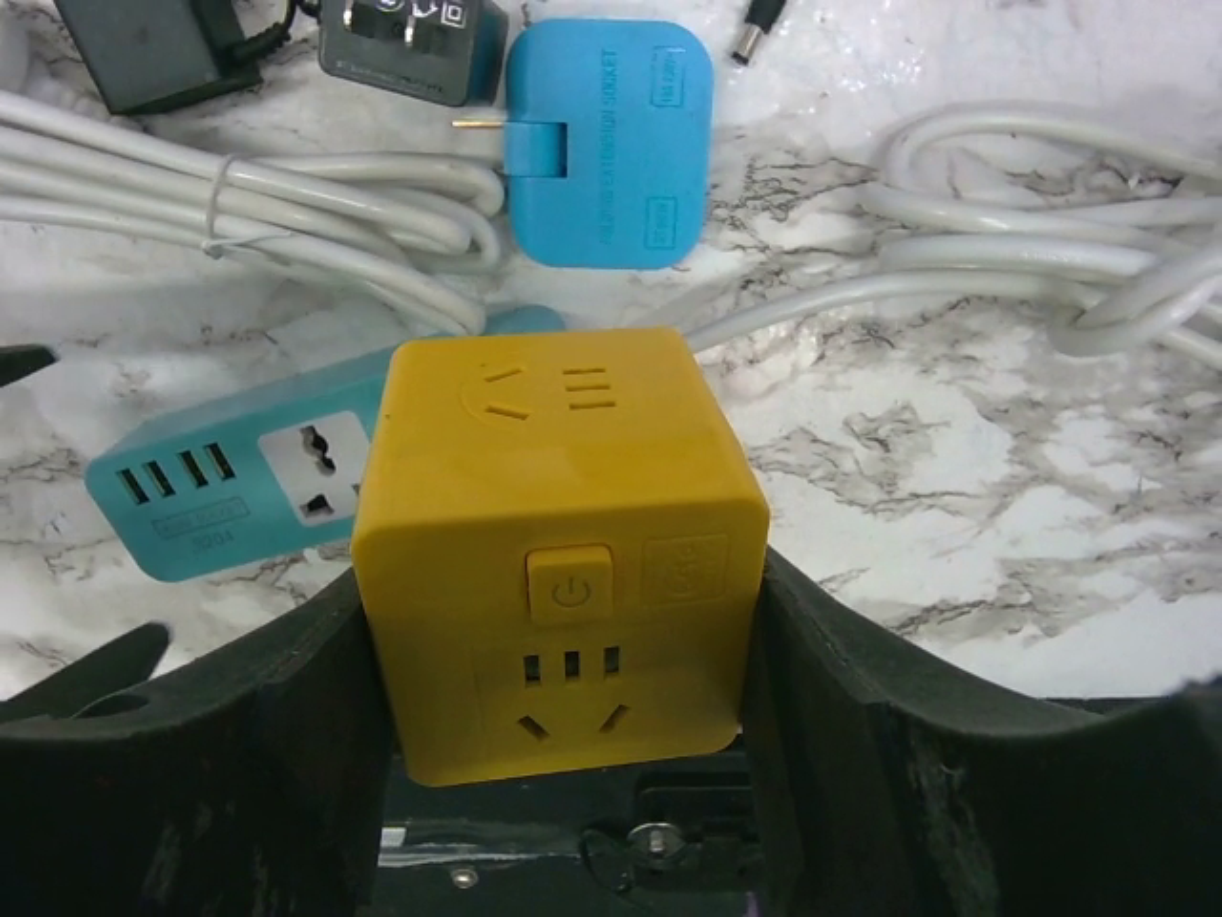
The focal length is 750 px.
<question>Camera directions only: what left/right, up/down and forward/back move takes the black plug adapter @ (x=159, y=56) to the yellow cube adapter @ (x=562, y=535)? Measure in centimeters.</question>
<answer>right 10.9, down 11.4, back 8.5</answer>
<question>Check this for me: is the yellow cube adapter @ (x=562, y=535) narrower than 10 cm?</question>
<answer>Yes.</answer>
